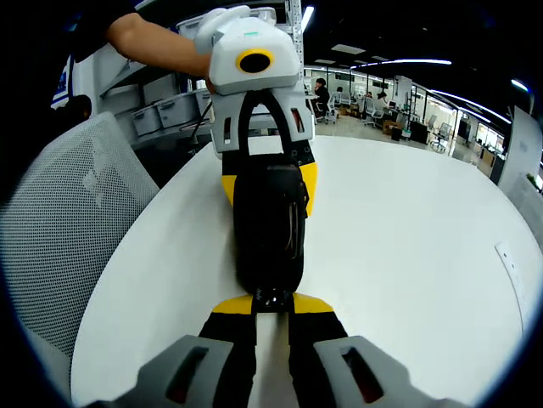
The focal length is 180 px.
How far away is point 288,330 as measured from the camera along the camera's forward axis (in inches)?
4.09

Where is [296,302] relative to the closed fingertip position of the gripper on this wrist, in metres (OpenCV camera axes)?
(0.008, -0.010, -0.034)

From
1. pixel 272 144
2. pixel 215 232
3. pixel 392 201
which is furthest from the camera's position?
pixel 272 144

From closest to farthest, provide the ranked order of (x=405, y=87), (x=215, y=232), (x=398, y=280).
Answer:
(x=398, y=280) → (x=215, y=232) → (x=405, y=87)

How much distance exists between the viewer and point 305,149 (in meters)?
0.152

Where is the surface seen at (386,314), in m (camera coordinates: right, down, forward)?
(0.087, 0.081, 0.102)

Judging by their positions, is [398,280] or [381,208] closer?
[398,280]

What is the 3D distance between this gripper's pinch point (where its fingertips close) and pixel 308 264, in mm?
36

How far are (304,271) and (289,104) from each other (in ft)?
0.492

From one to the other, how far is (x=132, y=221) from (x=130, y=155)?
0.113m

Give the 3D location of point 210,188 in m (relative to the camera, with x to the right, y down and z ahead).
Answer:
(-0.097, -0.033, 0.259)

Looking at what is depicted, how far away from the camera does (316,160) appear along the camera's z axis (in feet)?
1.064

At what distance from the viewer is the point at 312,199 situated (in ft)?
0.514

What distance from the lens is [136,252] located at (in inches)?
6.22

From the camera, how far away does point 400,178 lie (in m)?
0.270

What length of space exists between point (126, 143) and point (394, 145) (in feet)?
2.175

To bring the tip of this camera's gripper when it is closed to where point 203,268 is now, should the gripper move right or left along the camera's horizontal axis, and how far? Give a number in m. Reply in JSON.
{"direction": "left", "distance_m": 0.069}

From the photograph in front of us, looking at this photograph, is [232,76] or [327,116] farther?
[327,116]

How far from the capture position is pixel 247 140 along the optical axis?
15.8 centimetres

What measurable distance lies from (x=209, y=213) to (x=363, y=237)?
0.177 m

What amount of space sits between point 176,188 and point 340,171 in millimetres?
277

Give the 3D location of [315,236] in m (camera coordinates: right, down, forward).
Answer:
(0.040, 0.027, 0.174)

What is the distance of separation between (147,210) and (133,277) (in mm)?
125

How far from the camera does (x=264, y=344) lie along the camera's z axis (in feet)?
0.314

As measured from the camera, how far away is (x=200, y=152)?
405 mm

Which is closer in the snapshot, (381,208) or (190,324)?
(190,324)

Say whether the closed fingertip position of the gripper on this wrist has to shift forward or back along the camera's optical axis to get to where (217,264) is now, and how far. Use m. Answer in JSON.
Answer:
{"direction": "forward", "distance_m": 0.026}
